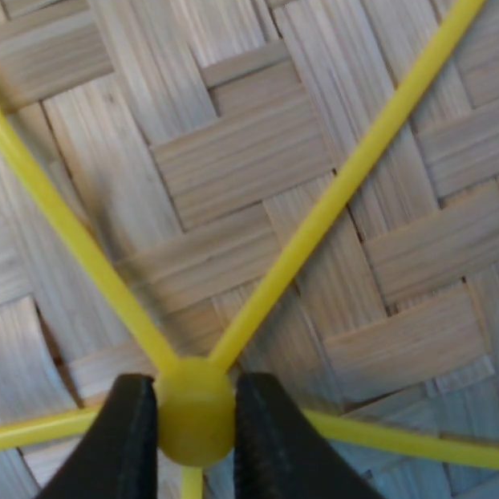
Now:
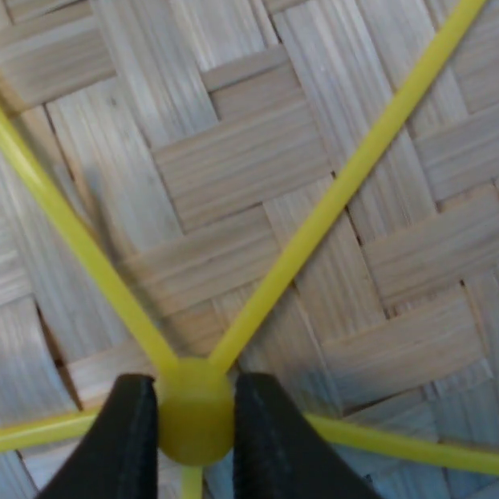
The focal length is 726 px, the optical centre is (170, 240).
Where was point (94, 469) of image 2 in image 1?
on the gripper
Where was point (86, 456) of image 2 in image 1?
on the gripper
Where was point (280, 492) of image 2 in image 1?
on the gripper
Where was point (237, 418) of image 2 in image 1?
on the gripper
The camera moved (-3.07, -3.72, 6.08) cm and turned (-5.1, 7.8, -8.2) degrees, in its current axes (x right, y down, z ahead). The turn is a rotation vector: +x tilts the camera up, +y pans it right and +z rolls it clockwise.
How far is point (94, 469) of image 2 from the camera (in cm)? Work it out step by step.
In image 1: it moves with the camera, so can't triangulate
Depth by eye ≈ 8.6 cm
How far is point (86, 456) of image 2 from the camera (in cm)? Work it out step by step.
In image 1: it moves with the camera, so can't triangulate
Depth by eye ≈ 8.9 cm
